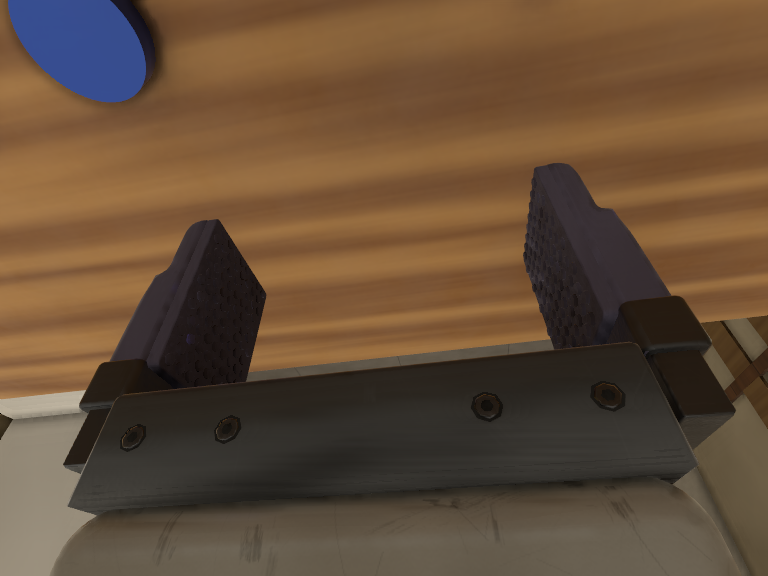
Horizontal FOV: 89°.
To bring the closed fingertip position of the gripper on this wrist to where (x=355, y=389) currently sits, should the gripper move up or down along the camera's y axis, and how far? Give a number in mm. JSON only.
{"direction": "down", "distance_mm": 33}

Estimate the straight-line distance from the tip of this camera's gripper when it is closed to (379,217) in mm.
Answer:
138

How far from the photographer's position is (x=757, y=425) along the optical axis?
122.3cm

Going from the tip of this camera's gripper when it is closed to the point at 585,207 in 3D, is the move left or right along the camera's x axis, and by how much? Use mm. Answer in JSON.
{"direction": "right", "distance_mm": 50}

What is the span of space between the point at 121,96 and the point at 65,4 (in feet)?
0.123

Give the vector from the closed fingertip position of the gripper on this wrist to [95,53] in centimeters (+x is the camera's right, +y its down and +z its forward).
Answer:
(-12.8, -9.0, 4.7)

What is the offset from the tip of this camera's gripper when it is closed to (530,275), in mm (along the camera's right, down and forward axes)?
(49, 12, -3)

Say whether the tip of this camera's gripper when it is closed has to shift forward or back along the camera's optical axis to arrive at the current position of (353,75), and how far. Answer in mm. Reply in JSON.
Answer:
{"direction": "forward", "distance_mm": 66}

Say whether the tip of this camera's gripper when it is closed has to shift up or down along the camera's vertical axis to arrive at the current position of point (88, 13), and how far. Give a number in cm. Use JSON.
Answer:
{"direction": "up", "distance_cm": 10.0}

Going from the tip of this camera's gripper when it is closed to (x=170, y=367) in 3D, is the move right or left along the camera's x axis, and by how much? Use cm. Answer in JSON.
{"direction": "left", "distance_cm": 4.9}

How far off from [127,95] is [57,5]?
1.50 inches

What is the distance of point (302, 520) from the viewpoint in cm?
5.5

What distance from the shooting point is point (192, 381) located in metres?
0.100

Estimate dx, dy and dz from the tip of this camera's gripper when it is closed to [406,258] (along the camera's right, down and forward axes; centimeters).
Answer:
(1.8, -0.6, 16.4)

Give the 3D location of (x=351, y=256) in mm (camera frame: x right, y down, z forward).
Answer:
(-24, -23, 292)

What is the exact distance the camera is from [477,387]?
2.50 inches

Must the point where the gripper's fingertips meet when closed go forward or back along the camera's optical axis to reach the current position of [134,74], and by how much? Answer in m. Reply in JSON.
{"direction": "forward", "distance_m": 0.054}

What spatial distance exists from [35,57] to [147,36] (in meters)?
0.051

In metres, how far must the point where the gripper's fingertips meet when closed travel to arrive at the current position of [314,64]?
0.117

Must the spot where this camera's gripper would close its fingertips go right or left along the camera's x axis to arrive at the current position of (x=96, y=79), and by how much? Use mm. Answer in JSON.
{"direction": "left", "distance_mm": 134}
